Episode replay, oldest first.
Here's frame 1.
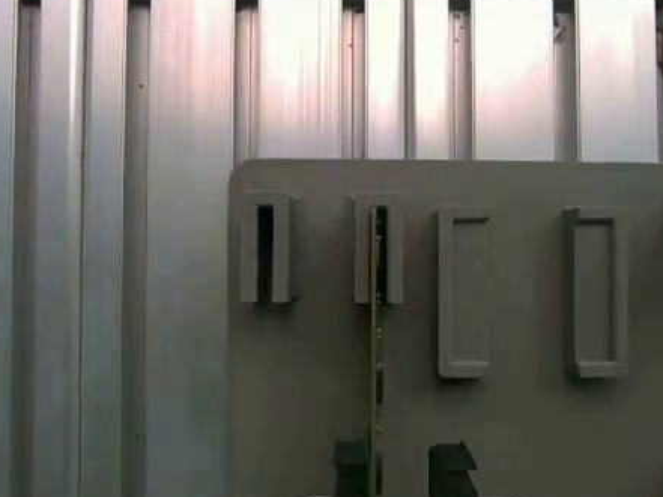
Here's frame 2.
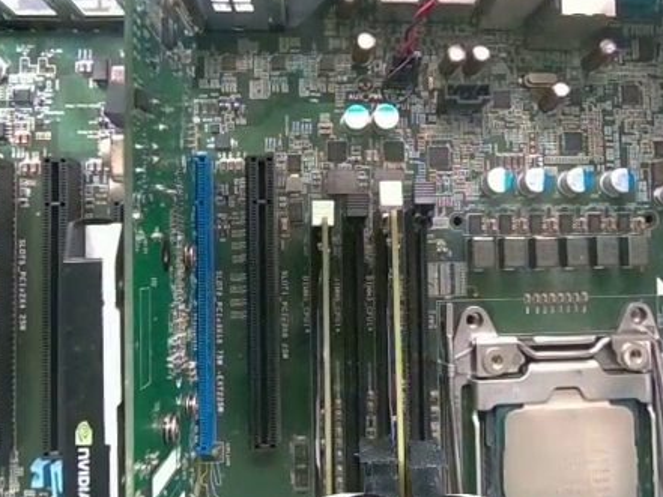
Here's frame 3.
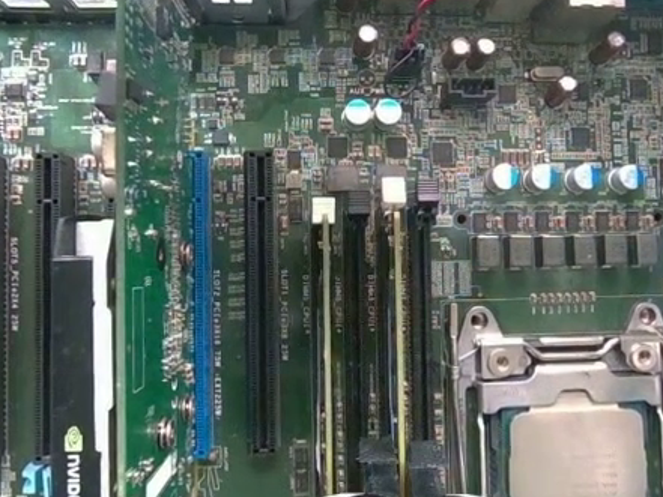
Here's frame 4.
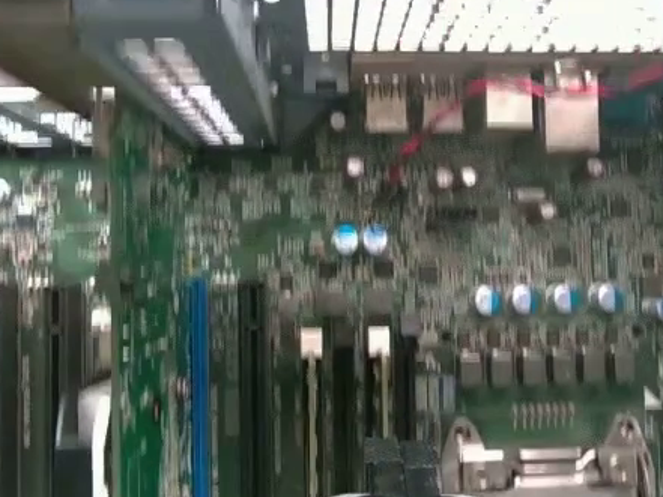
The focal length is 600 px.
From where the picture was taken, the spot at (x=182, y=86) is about one hundred thirty millimetres away.
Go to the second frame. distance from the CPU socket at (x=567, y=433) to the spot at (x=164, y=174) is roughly one hundred forty-four millimetres
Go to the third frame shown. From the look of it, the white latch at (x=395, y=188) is one hundred sixty-nine millimetres from the camera.
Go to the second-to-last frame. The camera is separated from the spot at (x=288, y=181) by one hundred eighty-six millimetres.
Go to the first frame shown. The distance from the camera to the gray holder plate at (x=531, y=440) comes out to two hundred eight millimetres.
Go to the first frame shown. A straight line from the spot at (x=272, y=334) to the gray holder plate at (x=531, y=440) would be ninety-nine millimetres long.
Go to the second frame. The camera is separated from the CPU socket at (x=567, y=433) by one hundred eighty-five millimetres.
